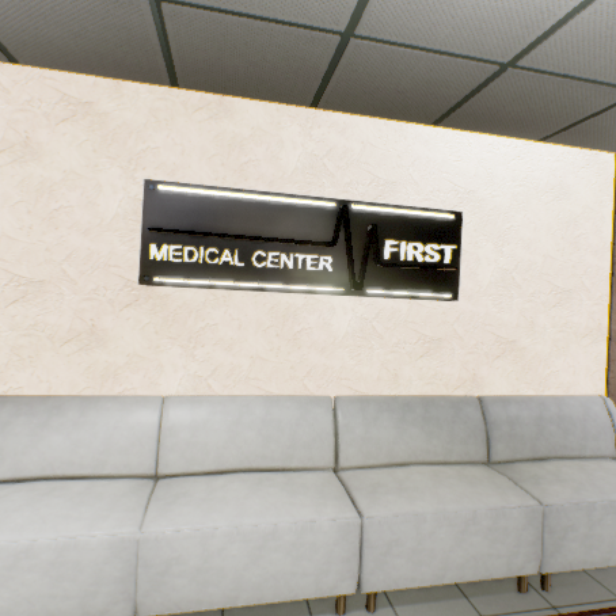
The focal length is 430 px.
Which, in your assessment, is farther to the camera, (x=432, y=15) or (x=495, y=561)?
(x=495, y=561)

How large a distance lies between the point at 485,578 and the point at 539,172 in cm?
318

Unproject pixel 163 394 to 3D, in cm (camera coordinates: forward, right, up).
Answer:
(319, -103, -61)

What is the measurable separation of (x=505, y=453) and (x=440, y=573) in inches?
45.1

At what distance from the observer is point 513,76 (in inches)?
103

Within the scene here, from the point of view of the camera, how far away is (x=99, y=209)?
307 centimetres

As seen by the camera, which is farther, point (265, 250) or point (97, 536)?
point (265, 250)

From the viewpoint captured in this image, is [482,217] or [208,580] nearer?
[208,580]

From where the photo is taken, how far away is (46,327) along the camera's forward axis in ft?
9.96

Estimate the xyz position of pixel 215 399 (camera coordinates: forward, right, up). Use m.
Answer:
(3.12, -0.65, -0.64)

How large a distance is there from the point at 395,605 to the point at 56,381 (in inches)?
104

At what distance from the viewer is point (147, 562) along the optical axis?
2.33 meters

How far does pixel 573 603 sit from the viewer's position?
275 cm

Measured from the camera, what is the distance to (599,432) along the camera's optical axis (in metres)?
3.58

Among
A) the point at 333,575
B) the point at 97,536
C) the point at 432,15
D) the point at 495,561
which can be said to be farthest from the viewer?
the point at 495,561

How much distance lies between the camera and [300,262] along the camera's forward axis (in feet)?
10.6

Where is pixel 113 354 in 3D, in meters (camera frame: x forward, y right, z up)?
(3.12, -1.36, -0.32)

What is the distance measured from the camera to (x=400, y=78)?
2.73 m

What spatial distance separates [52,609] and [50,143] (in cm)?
276

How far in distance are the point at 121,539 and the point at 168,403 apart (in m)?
0.90

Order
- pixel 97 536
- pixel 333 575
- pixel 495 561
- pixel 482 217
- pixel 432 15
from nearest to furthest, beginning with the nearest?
pixel 432 15 → pixel 97 536 → pixel 333 575 → pixel 495 561 → pixel 482 217

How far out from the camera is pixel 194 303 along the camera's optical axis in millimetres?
3209

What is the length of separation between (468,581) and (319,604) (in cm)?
104
